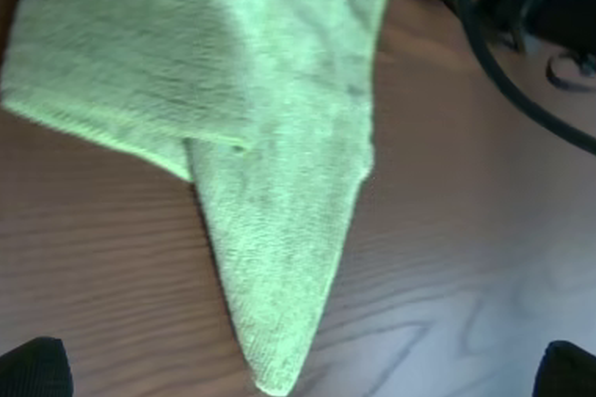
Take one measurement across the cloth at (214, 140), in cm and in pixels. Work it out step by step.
Actual size ≈ 15.1 cm
Opposite edges: (45, 125), (370, 154)
Size in the image = √((370 - 45)² + (154 - 125)²) = 326 px
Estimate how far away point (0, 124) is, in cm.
17.6
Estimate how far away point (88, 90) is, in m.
0.184
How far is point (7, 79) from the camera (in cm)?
17.4
